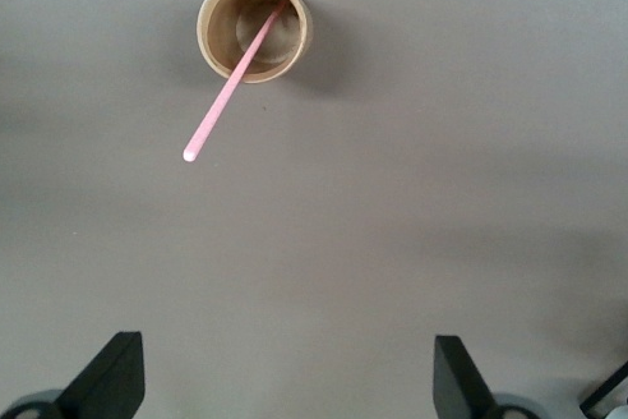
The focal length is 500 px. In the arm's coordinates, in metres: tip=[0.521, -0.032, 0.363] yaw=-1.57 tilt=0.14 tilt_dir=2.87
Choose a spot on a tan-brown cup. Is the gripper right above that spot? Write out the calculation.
Tan-brown cup: pixel (218, 17)
Spot straight below the gripper: (325, 136)
Offset right in the picture ~ -0.082 m
Offset up in the picture ~ 0.118 m
Picture right, in the arm's axes = (cos(yaw), sin(yaw)) = (cos(-1.57), sin(-1.57)) = (0.001, -1.000)
Picture up, in the arm's axes = (-sin(yaw), cos(yaw)) = (1.000, 0.001)
Move = offset right * picture right + offset up * picture up = -0.082 * (0.001, -1.000) + 0.118 * (1.000, 0.001) = (0.118, 0.082) m
Goal = tip + move = (0.521, -0.032) + (0.118, 0.082) = (0.639, 0.050) m
Distance to move = sqrt(0.118**2 + 0.082**2) = 0.144 m
Lined up (within 0.02 m)? 0.144 >= 0.02, so no
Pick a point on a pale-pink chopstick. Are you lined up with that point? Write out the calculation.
Pale-pink chopstick: pixel (190, 152)
Spot straight below the gripper: (325, 136)
Offset right in the picture ~ -0.078 m
Offset up in the picture ~ 0.031 m, after correcting for the viewing angle (in raw pixels, the point is below the landing spot)
Picture right, in the arm's axes = (cos(yaw), sin(yaw)) = (cos(-1.57), sin(-1.57)) = (0.001, -1.000)
Picture up, in the arm's axes = (-sin(yaw), cos(yaw)) = (1.000, 0.001)
Move = offset right * picture right + offset up * picture up = -0.078 * (0.001, -1.000) + 0.031 * (1.000, 0.001) = (0.031, 0.078) m
Goal = tip + move = (0.521, -0.032) + (0.031, 0.078) = (0.552, 0.046) m
Distance to move = sqrt(0.031**2 + 0.078**2) = 0.084 m
Lined up (within 0.02 m)? 0.084 >= 0.02, so no
